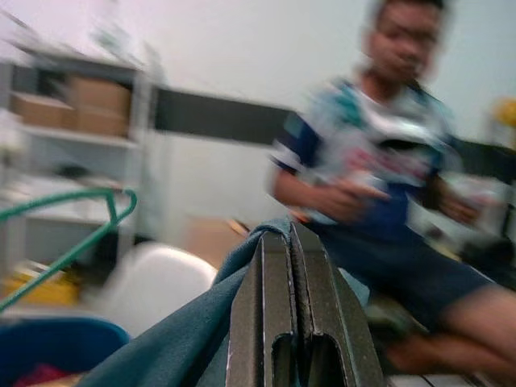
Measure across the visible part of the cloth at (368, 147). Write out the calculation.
Actual span ≈ 37.3 cm
Edges: (309, 111), (425, 182)
Span in the image = √((425 − 309)² + (182 − 111)²) = 136 px
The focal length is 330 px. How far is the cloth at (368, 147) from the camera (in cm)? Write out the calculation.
Distance from the camera = focal length × actual span / span in the image = 330 × 37.3 / 136 = 90.5 cm
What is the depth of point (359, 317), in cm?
7.2
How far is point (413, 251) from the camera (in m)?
0.852
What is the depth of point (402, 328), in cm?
87.1
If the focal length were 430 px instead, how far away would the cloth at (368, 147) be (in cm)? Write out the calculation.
Distance from the camera = focal length × actual span / span in the image = 430 × 37.3 / 136 = 117.9 cm
